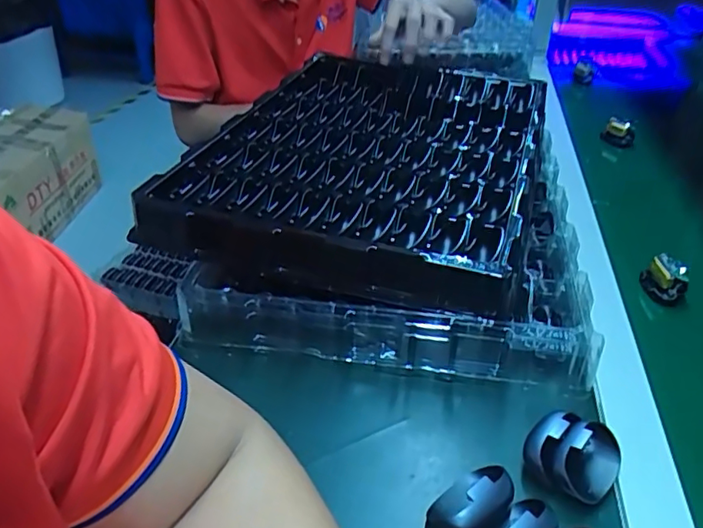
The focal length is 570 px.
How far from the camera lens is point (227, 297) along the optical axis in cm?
47.5

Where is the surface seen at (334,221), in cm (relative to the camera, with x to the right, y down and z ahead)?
(-1.5, -3.9, 51.9)

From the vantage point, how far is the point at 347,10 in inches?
41.11

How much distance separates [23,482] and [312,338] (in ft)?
0.882

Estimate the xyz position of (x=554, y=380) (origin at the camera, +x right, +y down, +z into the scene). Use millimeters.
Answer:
(155, 89, 436)

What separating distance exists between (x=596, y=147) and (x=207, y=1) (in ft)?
2.095

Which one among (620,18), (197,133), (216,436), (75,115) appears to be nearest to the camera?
(216,436)

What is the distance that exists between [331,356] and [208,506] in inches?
7.28

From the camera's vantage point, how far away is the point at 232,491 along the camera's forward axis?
29.2cm

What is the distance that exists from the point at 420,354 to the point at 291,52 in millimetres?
721

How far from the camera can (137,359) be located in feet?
0.846

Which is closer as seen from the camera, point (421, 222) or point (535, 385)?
point (535, 385)

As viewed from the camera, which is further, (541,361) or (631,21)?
(631,21)

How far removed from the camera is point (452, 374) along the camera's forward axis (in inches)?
17.64

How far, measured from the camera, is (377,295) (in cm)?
45.2

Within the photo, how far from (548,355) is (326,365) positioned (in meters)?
0.173

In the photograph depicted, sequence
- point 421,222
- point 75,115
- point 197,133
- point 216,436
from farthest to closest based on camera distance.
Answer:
point 75,115 → point 197,133 → point 421,222 → point 216,436

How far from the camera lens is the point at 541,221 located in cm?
61.2

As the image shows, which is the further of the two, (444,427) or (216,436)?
(444,427)

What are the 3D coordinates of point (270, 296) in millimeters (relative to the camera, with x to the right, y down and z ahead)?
(-66, 26, 461)

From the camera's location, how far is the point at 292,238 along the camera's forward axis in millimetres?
460

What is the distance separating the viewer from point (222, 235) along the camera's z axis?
18.67 inches

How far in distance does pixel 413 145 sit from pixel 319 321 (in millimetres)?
301
